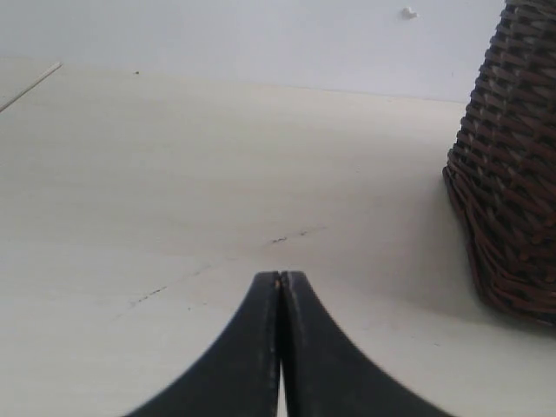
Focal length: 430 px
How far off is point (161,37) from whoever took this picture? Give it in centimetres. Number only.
63.9
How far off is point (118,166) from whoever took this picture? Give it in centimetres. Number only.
45.5
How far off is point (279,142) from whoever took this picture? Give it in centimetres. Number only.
52.4
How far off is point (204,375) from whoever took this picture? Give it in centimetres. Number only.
6.9
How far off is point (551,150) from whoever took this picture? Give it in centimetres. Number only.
30.0
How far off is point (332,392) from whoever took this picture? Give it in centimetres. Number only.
6.4
